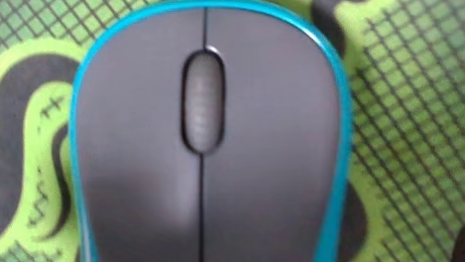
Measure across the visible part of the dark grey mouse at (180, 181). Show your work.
True size ≈ 5.4 cm
Edges: (73, 181), (345, 181)
Apparent size = 345 - 73 = 272 px
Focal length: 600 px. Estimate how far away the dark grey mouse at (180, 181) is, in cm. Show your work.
Distance from the camera = focal length · true size / apparent size = 600 · 5.4 / 272 = 11.9 cm
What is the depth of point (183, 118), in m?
0.11
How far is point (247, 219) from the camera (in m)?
0.12
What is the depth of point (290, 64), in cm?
11.6
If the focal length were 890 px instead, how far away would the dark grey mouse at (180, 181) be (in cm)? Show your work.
Distance from the camera = focal length · true size / apparent size = 890 · 5.4 / 272 = 17.7 cm
